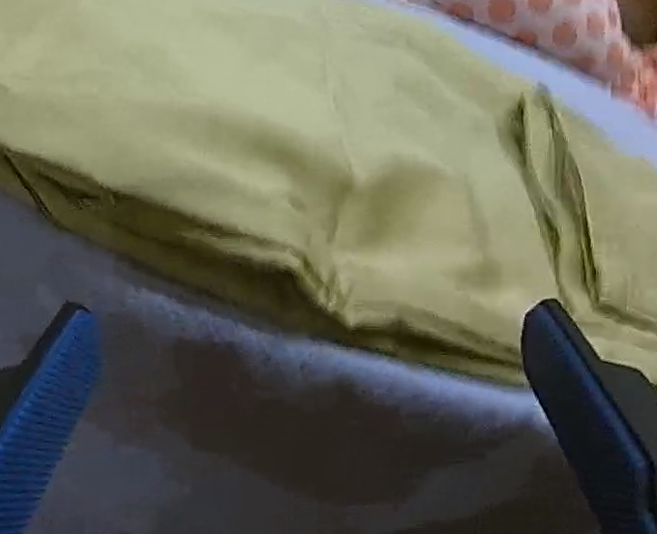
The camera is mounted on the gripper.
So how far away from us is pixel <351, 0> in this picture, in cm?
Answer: Close to 34.6 cm.
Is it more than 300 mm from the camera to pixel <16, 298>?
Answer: no
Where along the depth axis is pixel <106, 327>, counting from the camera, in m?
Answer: Maybe 0.156 m.
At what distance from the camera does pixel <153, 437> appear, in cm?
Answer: It's 17.5 cm away.
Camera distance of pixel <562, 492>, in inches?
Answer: Around 7.7 in.
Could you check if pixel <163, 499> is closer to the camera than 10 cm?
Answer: no
